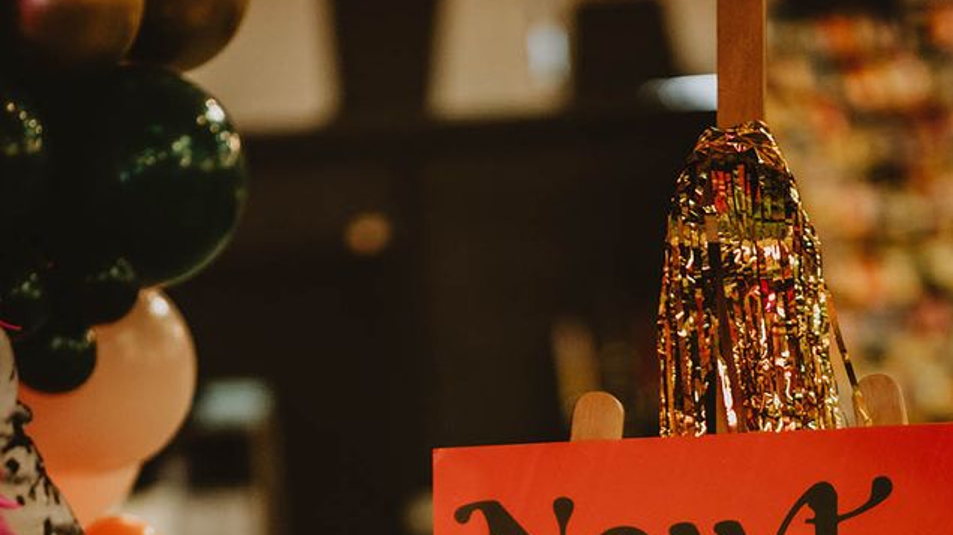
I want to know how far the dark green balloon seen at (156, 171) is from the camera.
~6.8 ft
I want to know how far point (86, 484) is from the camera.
~7.4 ft
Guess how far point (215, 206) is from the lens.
~7.0 ft
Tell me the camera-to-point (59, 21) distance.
~6.4 ft
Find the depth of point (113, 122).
~6.8 ft
